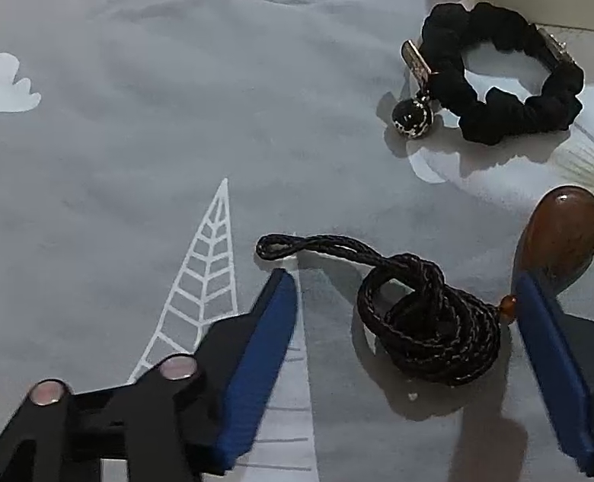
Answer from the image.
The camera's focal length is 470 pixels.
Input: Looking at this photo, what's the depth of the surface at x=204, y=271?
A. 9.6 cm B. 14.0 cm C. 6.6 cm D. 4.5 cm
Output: B
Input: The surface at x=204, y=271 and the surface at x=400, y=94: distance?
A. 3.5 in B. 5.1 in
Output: A
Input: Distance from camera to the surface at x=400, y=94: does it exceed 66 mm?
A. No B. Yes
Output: B
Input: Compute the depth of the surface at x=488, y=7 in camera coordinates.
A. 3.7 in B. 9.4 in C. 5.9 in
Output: C
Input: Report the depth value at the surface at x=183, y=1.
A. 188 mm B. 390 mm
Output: A
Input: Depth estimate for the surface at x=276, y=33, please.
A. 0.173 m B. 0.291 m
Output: A
